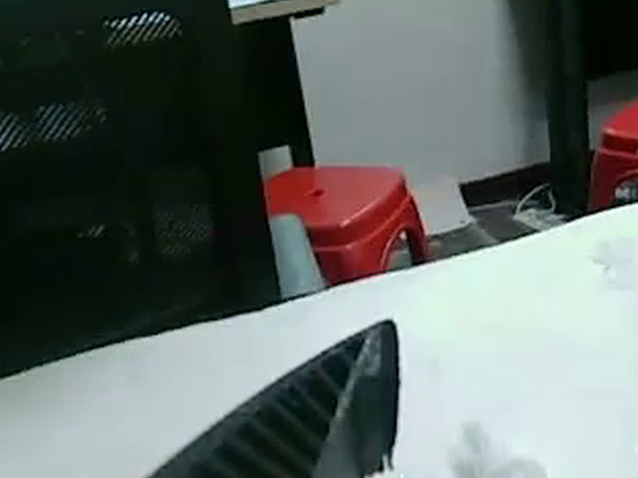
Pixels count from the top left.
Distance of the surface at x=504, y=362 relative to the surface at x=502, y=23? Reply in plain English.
The Euclidean distance from the surface at x=502, y=23 to the surface at x=504, y=362 measures 1.92 m.
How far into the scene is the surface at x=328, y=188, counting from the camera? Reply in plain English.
The surface at x=328, y=188 has a depth from the camera of 1.63 m.
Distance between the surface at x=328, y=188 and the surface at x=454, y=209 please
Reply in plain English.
The real-world distance between the surface at x=328, y=188 and the surface at x=454, y=209 is approximately 0.65 m.
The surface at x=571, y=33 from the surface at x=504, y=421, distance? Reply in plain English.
The Euclidean distance from the surface at x=571, y=33 to the surface at x=504, y=421 measures 1.77 m.
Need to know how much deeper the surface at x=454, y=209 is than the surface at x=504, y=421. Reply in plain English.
The surface at x=454, y=209 sits deeper in the scene than the surface at x=504, y=421, by 1.78 m.
